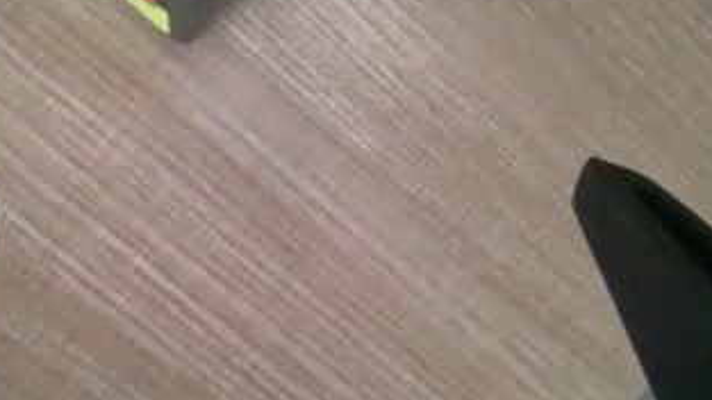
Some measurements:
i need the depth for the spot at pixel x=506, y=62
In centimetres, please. 23.2 cm
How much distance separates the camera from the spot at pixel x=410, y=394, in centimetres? 23.0 cm
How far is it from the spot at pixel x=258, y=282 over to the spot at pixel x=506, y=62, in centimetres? 9.8 cm
